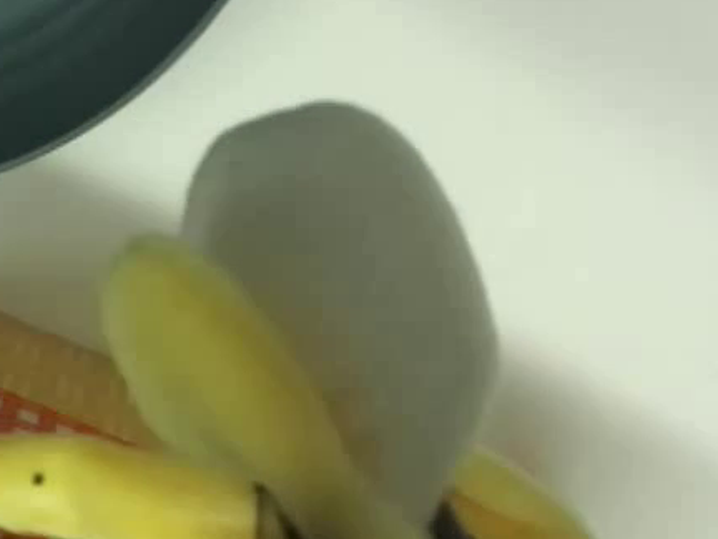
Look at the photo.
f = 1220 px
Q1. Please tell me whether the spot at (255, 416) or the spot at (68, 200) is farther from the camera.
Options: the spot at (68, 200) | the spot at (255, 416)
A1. the spot at (68, 200)

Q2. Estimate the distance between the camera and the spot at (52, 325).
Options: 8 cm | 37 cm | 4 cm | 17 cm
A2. 37 cm

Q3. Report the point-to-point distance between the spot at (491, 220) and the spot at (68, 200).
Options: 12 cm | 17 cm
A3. 12 cm

